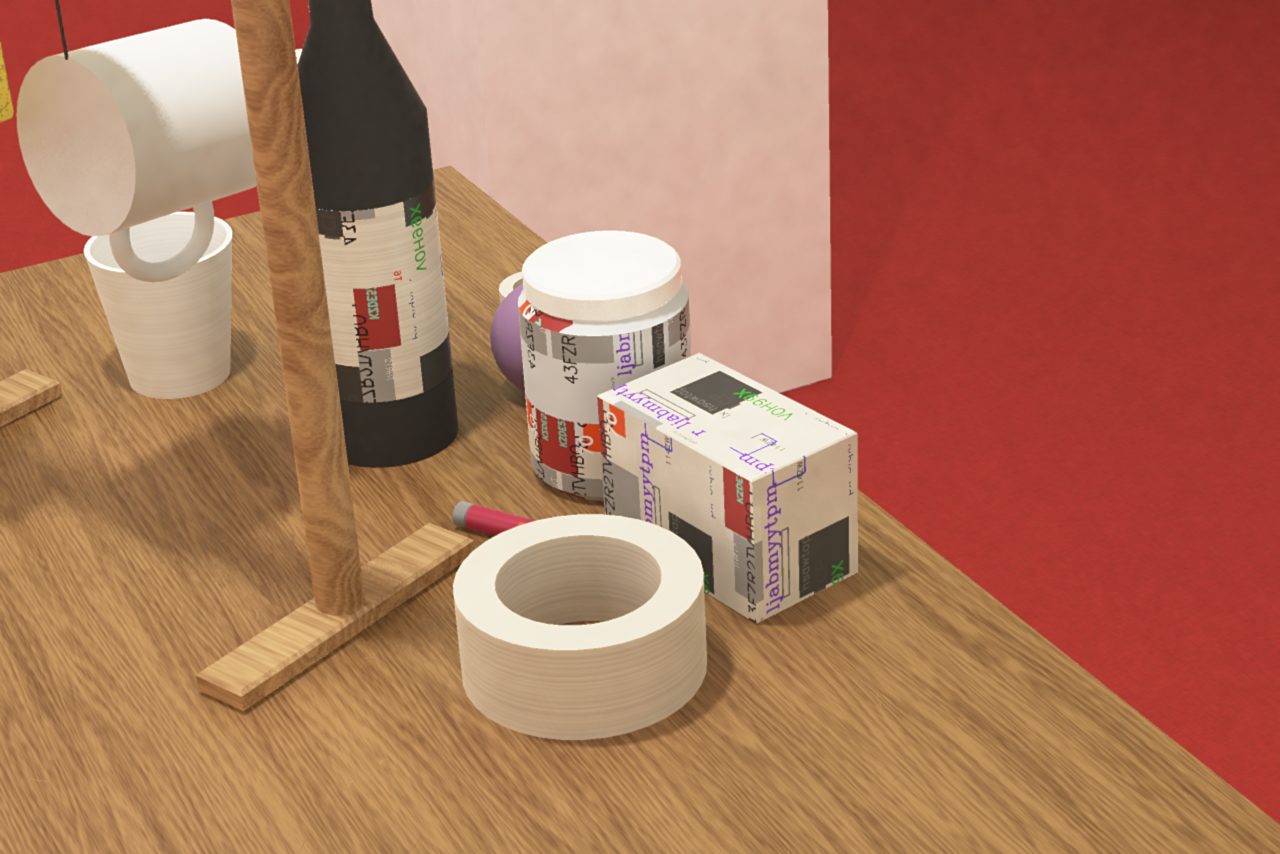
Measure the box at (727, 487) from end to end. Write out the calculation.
Actual span ≈ 14.2 cm
Edges: (599, 423), (857, 553)
Apparent span = √((857 − 599)² + (553 − 423)²) = 289 px
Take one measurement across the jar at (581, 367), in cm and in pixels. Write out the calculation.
Actual span ≈ 8.2 cm
Edges: (524, 372), (683, 359)
Apparent span = √((683 − 524)² + (372 − 359)²) = 160 px
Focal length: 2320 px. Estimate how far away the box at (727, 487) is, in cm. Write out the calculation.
Distance = focal length × actual span / apparent span = 2320 × 14.2 / 289 = 114.0 cm
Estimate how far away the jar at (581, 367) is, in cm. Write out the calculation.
Distance = focal length × actual span / apparent span = 2320 × 8.2 / 160 = 118.9 cm
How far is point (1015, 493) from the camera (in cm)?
248.9
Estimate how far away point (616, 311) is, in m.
1.151
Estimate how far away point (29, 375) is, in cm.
133.9
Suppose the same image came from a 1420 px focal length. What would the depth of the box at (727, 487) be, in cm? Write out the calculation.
Distance = focal length × actual span / apparent span = 1420 × 14.2 / 289 = 69.8 cm
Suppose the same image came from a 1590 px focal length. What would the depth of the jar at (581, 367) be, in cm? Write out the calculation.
Distance = focal length × actual span / apparent span = 1590 × 8.2 / 160 = 81.5 cm
